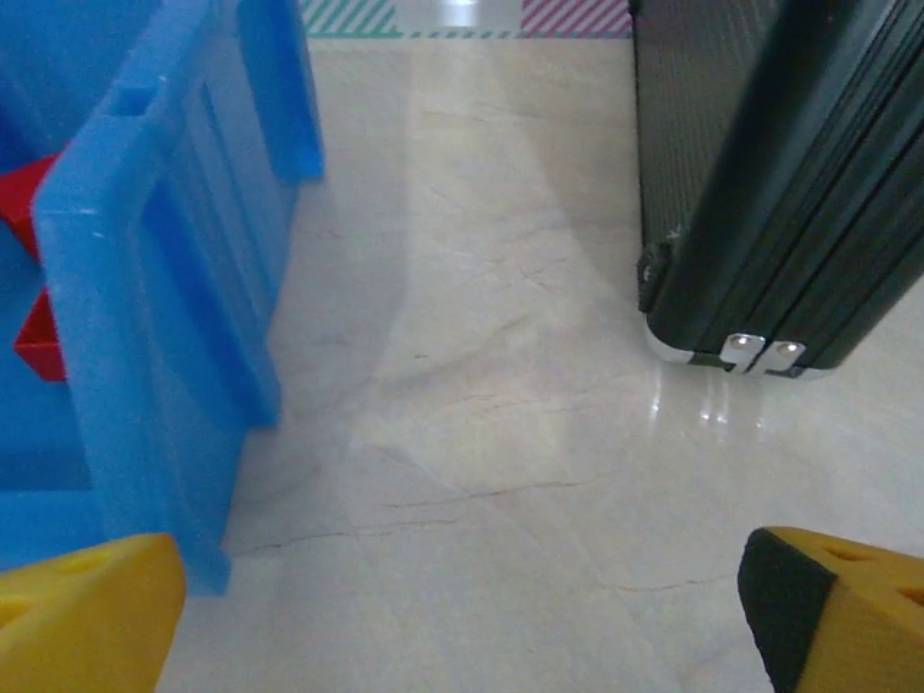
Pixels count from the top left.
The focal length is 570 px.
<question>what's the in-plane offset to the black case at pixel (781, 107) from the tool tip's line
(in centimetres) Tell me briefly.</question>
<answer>7.1 cm right and 6.5 cm up in the gripper's frame.</answer>
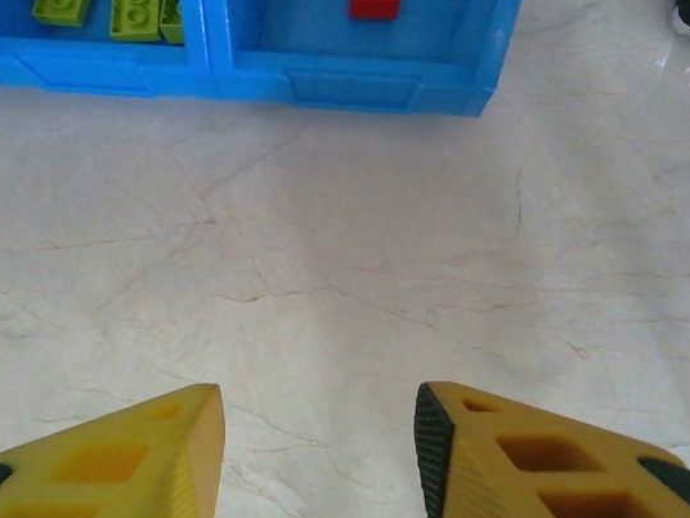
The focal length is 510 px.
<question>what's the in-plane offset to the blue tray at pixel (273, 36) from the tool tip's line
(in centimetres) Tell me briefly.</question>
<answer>2.9 cm left and 3.3 cm up in the gripper's frame.</answer>
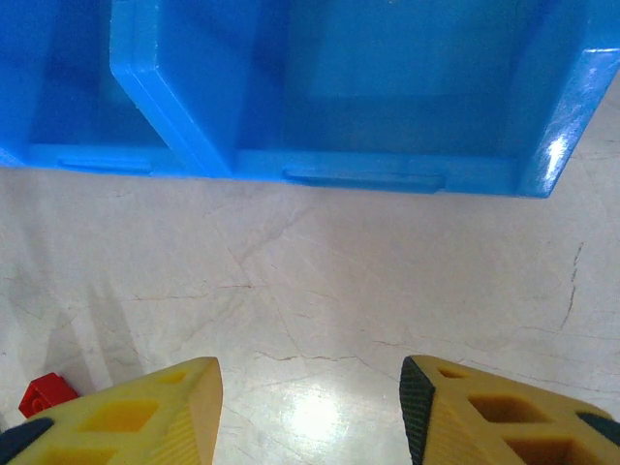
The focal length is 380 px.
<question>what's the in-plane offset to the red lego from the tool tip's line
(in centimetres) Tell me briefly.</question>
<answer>20.9 cm left and 17.6 cm down in the gripper's frame.</answer>
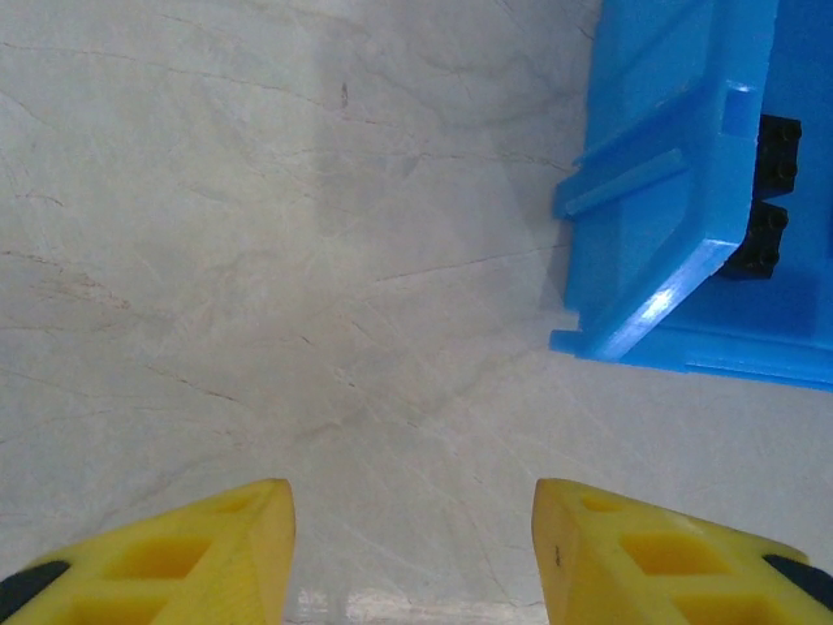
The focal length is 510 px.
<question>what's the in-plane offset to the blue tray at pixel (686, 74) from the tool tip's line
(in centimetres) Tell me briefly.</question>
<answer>8.0 cm right and 7.0 cm up in the gripper's frame.</answer>
